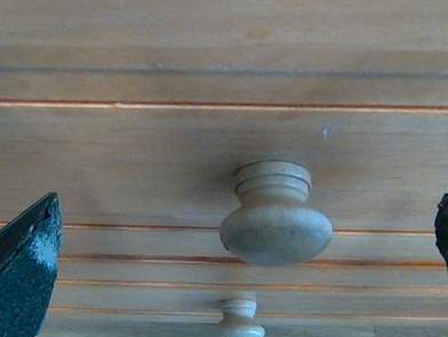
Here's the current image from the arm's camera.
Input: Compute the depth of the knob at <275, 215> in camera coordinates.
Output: roughly 9.5 centimetres
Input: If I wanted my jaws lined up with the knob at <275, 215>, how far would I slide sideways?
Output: right 0.7 centimetres
